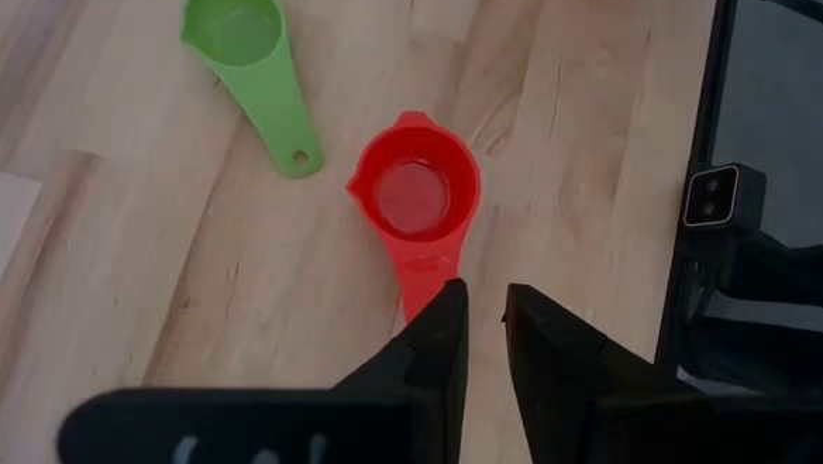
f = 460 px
Which direction, left or right, would you tug the green cup at pixel (234, 19) to get it nearer the middle of the image? -> right
If each object's y is its pixel distance from the top edge of the image, which is farther from zero, the green cup at pixel (234, 19) or the red measuring cup at pixel (413, 186)? -> the red measuring cup
If the red measuring cup at pixel (413, 186) slides left in the image, does the sideways gap between it and the green cup at pixel (234, 19) get smaller? -> yes
